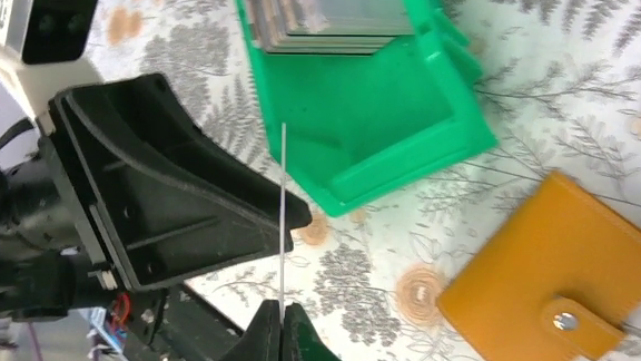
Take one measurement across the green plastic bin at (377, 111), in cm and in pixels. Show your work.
True span ≈ 12.9 cm
Edges: (261, 103), (470, 55)
Apparent span = √((470 − 261)² + (103 − 55)²) = 214 px
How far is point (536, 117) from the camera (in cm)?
27.9
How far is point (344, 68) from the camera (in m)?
0.36
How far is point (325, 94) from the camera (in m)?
0.36
